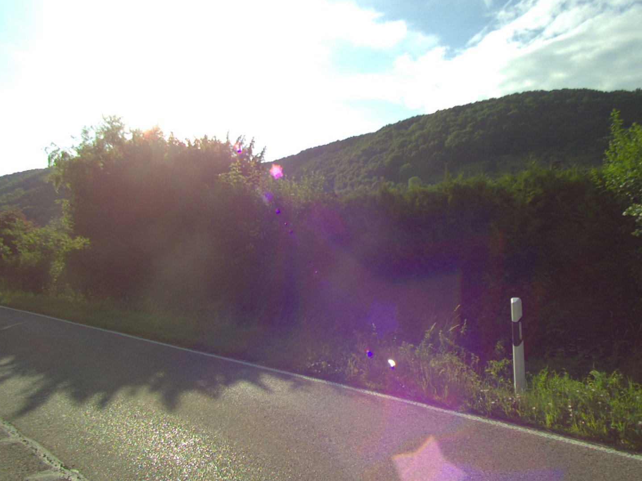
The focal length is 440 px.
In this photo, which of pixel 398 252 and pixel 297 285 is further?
pixel 297 285

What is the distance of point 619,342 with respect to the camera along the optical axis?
765cm

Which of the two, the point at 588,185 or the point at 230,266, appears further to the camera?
the point at 230,266

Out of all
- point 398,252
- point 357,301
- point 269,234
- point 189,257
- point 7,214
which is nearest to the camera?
point 398,252

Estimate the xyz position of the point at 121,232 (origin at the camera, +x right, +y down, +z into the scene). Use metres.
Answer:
(-7.13, -0.27, 15.55)

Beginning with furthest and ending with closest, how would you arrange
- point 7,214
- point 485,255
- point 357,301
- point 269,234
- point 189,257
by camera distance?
1. point 7,214
2. point 189,257
3. point 269,234
4. point 357,301
5. point 485,255

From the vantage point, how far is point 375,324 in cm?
1057

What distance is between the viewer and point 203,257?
13416 millimetres

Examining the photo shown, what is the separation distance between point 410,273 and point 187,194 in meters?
9.49

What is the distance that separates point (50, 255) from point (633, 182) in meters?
26.5

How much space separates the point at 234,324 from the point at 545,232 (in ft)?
24.1

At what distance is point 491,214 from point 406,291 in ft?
8.52

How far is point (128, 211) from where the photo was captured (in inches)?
637

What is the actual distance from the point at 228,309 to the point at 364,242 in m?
5.51

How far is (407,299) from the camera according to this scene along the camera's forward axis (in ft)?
33.1

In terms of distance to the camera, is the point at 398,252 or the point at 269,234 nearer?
the point at 398,252

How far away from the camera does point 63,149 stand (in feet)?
79.5

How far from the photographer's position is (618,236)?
773cm

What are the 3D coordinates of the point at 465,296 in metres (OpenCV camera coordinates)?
(3.03, 1.15, 9.47)

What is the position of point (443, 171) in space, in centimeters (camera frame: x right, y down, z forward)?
(259, -141, 956)

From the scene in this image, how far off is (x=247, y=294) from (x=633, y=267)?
9146mm

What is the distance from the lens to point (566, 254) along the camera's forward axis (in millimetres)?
8015

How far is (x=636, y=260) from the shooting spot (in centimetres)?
723
